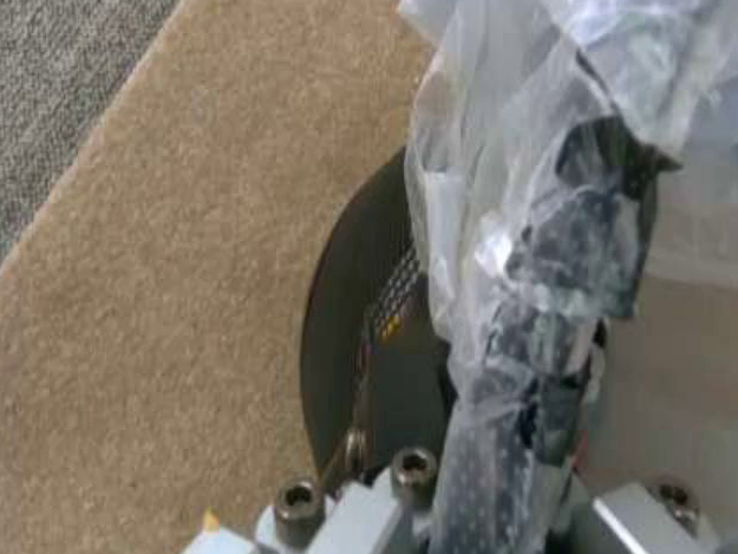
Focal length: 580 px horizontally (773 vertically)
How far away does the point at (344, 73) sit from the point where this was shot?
~42.4 centimeters
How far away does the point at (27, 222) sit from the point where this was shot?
~38.6 centimeters
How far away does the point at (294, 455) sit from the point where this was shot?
~35.7 centimeters
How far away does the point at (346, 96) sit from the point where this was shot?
~42.0 centimeters
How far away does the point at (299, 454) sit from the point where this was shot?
~35.7 centimeters
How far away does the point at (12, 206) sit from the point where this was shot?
~38.8 centimeters
